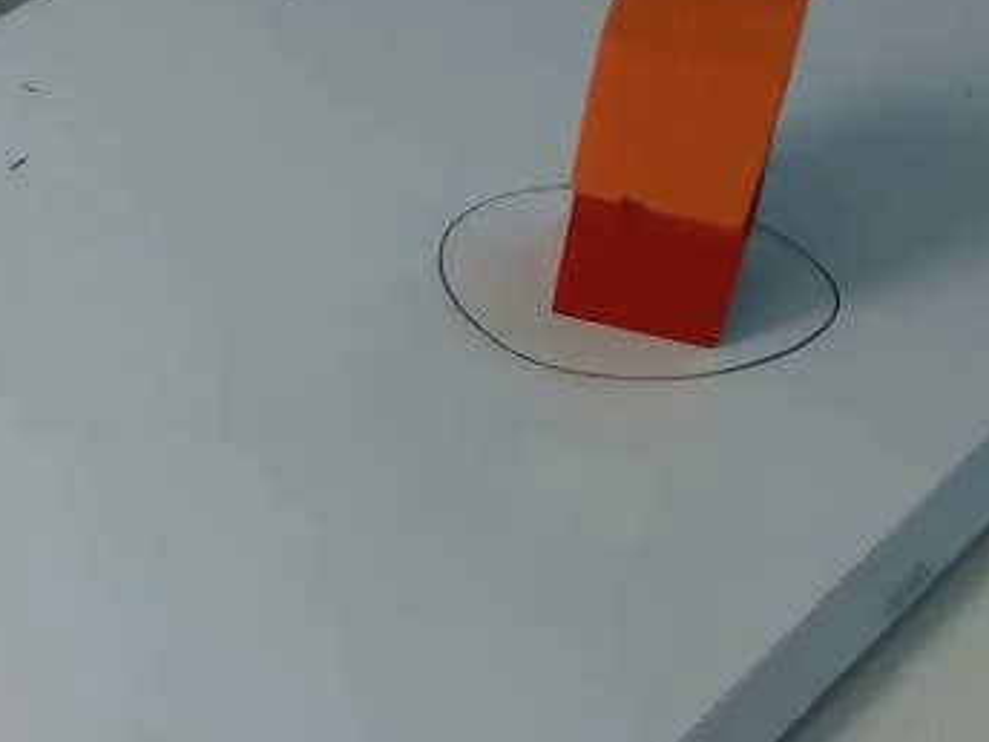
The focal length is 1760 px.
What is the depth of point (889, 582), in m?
0.473
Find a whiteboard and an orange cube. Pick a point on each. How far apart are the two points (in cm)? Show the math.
Whiteboard: pixel (12, 487), depth ≈ 50.3 cm
Orange cube: pixel (702, 27), depth ≈ 46.3 cm
Gap in the image plane ≈ 22.2 cm
Depth gap = 50.3 - 46.3 = 4.0 cm
Distance = √(gap in the image plane² + depth gap²) = √(22.2² + 4.0²) = 22.6 cm
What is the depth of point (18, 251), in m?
0.568
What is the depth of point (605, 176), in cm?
49.3
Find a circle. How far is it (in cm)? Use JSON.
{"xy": [498, 248], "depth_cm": 55.9}
